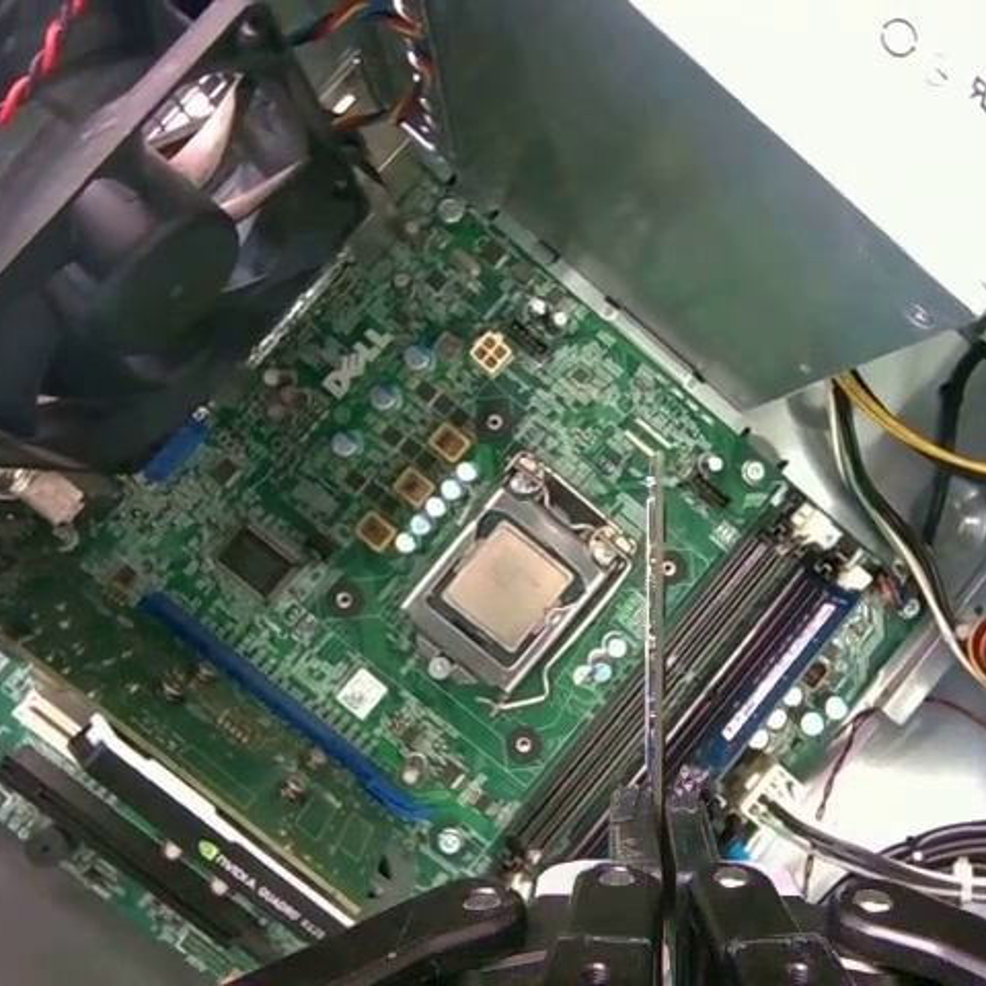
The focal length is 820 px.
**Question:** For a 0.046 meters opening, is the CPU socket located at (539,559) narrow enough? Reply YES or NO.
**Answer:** NO

